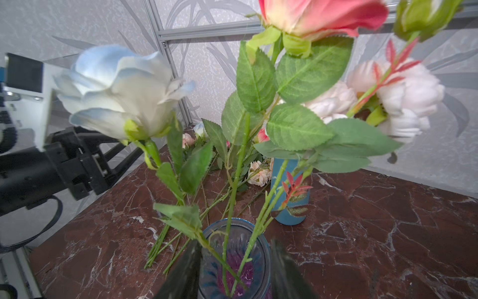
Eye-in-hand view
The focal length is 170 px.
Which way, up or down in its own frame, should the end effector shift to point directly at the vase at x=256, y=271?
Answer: down
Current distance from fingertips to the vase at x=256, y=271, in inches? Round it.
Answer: 6 inches
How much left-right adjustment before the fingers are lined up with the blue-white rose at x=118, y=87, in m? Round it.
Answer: 0.06 meters left
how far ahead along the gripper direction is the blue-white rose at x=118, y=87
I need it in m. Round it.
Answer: 0.04 meters
